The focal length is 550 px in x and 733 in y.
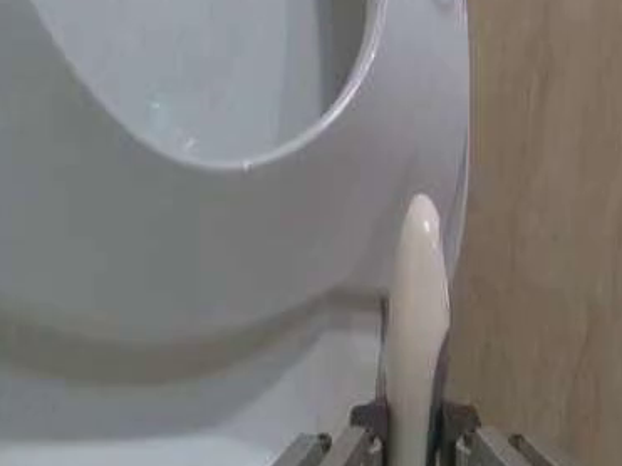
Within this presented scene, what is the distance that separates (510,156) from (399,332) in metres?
0.554

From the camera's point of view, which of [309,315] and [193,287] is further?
[309,315]

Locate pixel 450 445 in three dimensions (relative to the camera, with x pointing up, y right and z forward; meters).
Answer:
(-0.052, 0.045, 0.171)

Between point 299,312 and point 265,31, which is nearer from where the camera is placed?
point 299,312

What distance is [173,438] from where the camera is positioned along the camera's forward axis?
291 millimetres

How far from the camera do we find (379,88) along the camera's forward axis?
31.0 centimetres

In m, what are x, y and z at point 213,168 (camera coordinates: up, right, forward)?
(0.022, -0.043, 0.258)

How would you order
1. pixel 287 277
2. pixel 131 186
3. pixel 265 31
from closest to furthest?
pixel 131 186 < pixel 287 277 < pixel 265 31

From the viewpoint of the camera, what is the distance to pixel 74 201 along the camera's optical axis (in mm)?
229

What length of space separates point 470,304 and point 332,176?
475 millimetres

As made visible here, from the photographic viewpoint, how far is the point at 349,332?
1.105 feet

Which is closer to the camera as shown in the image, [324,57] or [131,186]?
[131,186]

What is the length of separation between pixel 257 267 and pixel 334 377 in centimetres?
8.3

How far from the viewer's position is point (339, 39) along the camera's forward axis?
37.0 centimetres

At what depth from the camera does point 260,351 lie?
0.312 m

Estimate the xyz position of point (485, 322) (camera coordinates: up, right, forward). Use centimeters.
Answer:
(-8.8, 22.9, 69.4)

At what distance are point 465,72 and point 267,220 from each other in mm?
163

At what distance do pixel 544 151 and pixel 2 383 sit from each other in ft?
1.949

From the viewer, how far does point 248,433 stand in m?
0.309

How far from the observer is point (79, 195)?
0.752ft

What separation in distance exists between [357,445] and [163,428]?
0.167 m

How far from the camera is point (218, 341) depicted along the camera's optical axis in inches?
11.68

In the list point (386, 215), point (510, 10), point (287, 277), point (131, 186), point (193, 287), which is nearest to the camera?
point (131, 186)
